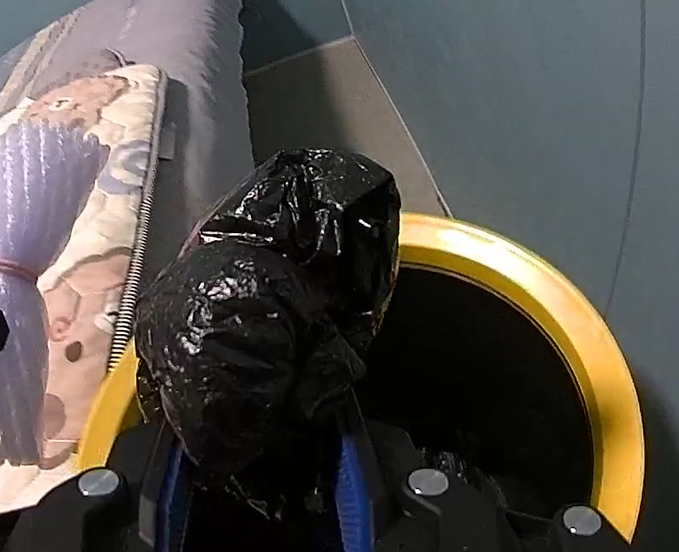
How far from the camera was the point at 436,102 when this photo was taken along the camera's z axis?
82.9 cm

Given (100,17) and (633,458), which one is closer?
(633,458)

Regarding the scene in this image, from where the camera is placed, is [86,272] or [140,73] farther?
[140,73]

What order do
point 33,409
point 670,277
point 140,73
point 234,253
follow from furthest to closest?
point 140,73 > point 670,277 > point 33,409 > point 234,253

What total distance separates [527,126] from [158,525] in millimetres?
469

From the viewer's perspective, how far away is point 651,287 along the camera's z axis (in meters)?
0.305

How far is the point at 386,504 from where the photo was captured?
0.266 feet

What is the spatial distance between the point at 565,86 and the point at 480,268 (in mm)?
179

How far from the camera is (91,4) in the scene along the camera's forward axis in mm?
1340

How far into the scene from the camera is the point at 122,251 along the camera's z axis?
0.411 m

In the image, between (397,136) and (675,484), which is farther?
(397,136)

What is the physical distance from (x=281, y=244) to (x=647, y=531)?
44.0 cm

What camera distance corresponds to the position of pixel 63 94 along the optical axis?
653 millimetres

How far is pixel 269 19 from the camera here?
1.579 meters

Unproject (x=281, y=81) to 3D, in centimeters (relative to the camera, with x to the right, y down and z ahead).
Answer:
(-17.5, -62.6, 159.5)

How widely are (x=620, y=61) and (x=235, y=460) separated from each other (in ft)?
0.966

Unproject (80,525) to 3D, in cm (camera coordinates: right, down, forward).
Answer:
(-3.8, 3.9, 6.5)

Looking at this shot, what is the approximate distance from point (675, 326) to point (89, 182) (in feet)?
1.117

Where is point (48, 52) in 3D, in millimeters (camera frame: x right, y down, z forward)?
(-748, -590, 1121)

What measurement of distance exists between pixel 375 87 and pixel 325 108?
0.159 m

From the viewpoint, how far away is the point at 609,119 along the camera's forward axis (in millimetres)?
296

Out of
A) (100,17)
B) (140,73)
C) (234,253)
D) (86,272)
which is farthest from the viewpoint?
(100,17)

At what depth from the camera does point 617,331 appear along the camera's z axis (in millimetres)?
376
